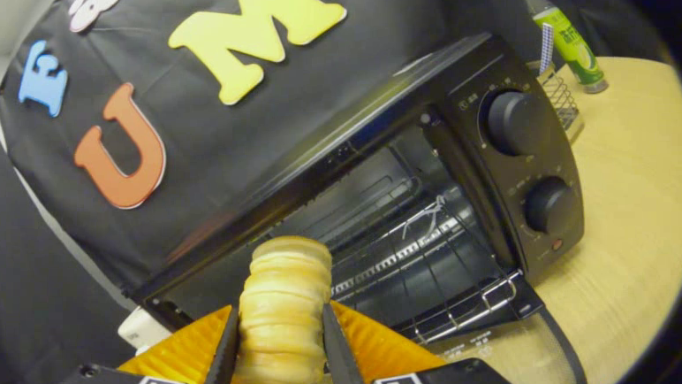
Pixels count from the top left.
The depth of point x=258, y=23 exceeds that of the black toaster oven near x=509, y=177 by 37.0 centimetres.
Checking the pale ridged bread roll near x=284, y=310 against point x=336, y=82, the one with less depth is the pale ridged bread roll near x=284, y=310.
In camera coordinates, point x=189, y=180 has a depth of 56.0 centimetres.
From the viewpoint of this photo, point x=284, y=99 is 52.5 centimetres away.
